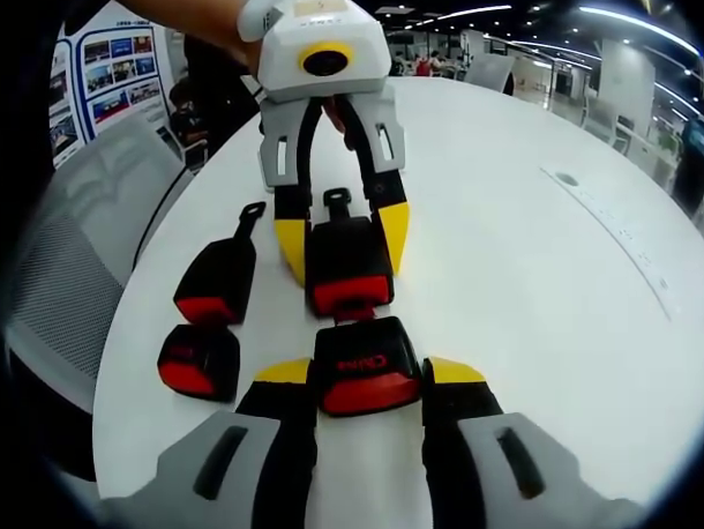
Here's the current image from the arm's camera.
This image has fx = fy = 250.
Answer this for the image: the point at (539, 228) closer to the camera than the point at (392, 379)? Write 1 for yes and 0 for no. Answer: 0
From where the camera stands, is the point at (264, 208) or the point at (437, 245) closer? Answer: point at (437, 245)
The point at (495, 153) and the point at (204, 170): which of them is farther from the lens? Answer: point at (204, 170)
